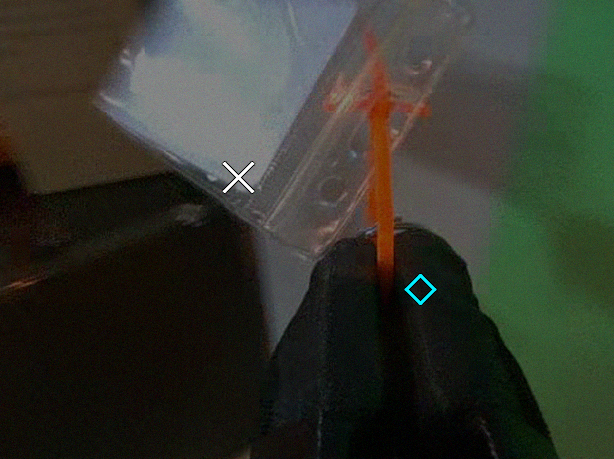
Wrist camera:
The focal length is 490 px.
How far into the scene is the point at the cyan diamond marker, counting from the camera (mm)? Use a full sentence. Looking through the camera, the point at the cyan diamond marker is about 71 millimeters away.
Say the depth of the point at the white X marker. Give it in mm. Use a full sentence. Along the camera's viewing axis, the point at the white X marker is 140 millimeters out.
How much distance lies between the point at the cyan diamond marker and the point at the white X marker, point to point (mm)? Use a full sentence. The point at the cyan diamond marker and the point at the white X marker sit about 81 millimeters from each other.
